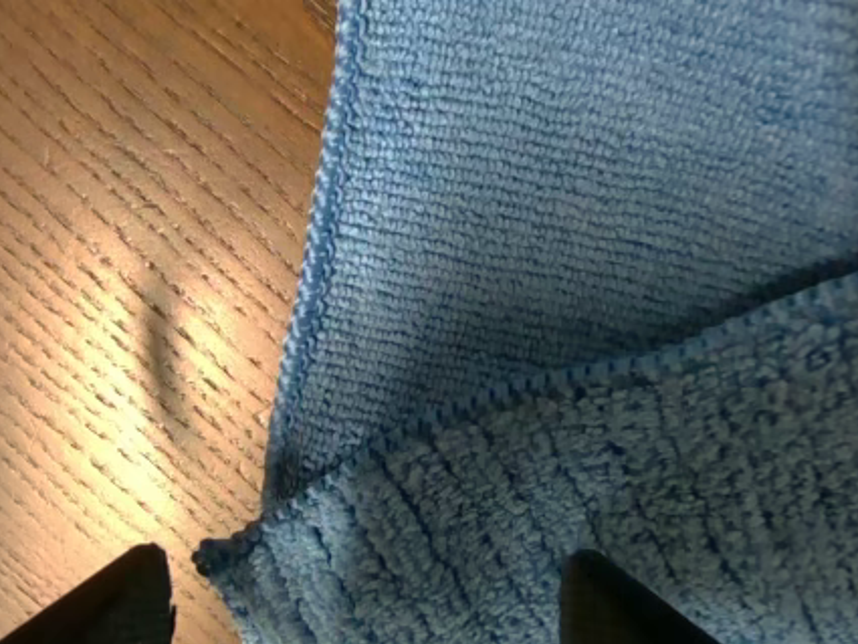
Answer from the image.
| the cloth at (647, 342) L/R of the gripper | Right |
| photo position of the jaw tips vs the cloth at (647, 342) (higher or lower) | Lower |
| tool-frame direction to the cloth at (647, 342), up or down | Up |
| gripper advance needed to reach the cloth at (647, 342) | 14 mm |
